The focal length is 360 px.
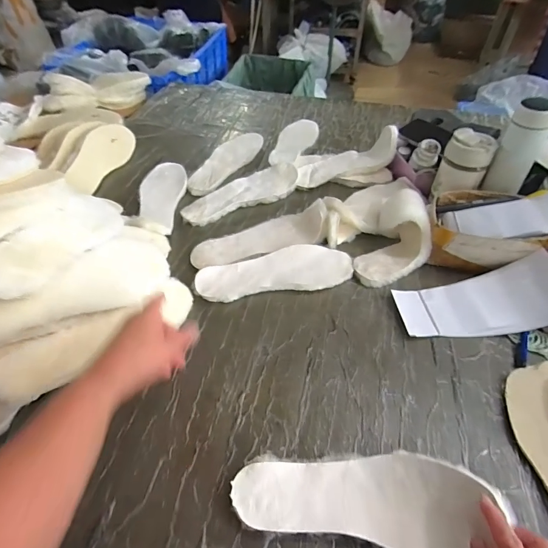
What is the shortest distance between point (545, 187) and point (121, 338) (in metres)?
0.74

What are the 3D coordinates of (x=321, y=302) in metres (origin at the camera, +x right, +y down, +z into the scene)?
(0.078, 0.048, 0.596)

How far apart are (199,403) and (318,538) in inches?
8.15

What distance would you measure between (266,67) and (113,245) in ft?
4.69

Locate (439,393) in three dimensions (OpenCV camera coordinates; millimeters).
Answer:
(227, 164, 491)

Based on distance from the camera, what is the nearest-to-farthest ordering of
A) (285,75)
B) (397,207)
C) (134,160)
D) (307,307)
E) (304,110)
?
(307,307) < (397,207) < (134,160) < (304,110) < (285,75)

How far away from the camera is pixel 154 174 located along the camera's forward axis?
80.5cm

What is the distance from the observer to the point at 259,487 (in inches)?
15.63

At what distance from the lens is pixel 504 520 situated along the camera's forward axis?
1.106 feet

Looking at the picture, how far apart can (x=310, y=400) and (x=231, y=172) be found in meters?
0.56

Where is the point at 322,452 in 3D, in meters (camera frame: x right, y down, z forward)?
(0.059, 0.219, 0.437)

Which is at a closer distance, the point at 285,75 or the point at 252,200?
the point at 252,200

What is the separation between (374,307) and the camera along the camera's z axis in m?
0.59

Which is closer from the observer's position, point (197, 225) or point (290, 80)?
point (197, 225)

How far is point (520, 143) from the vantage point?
1.996ft

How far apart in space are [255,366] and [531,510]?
357 millimetres

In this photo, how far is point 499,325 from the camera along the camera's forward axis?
0.55 meters

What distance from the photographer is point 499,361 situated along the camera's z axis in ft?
1.73

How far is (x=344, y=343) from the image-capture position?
21.54 inches

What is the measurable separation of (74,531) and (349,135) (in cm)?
95.7

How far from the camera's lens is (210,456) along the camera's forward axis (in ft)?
1.42

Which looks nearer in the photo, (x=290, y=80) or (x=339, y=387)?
(x=339, y=387)

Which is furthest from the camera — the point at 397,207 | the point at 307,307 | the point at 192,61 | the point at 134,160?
the point at 192,61
